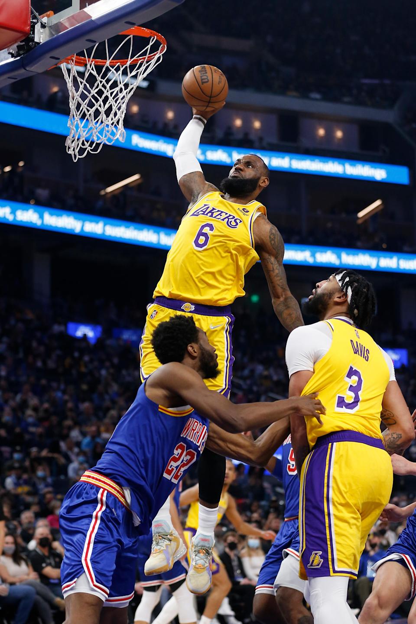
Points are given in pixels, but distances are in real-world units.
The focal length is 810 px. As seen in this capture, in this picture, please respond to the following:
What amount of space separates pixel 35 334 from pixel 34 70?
17557 mm

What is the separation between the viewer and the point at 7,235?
27.2 meters

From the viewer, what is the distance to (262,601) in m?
5.83

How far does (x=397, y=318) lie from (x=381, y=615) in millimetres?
28793

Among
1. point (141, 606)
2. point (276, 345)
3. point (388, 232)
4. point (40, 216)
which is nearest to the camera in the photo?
point (141, 606)

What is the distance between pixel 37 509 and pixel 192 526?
3808 mm

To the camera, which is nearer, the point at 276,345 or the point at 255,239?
the point at 255,239

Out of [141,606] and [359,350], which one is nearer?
[359,350]

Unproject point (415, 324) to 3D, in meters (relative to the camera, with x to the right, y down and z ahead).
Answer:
(8.45, 0.52, 32.94)

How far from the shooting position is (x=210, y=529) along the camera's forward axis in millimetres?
5281

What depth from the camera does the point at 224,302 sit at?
17.9 feet

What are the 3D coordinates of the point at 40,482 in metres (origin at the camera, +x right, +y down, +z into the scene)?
(-3.05, 3.11, 14.71)

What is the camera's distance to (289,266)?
92.2ft

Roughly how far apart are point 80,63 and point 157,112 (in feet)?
79.0

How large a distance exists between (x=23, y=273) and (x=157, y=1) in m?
23.3

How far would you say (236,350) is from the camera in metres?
27.6

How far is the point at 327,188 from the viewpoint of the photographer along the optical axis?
3331 cm

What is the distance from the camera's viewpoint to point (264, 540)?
11836 millimetres

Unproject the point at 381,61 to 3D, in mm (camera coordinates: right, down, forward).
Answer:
(7592, -10948, 35375)

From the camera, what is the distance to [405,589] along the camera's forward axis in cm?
511

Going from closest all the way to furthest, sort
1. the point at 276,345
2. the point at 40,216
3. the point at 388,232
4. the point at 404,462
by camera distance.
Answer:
the point at 404,462, the point at 40,216, the point at 276,345, the point at 388,232

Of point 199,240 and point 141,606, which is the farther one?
point 141,606

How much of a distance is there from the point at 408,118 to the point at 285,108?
5380 millimetres
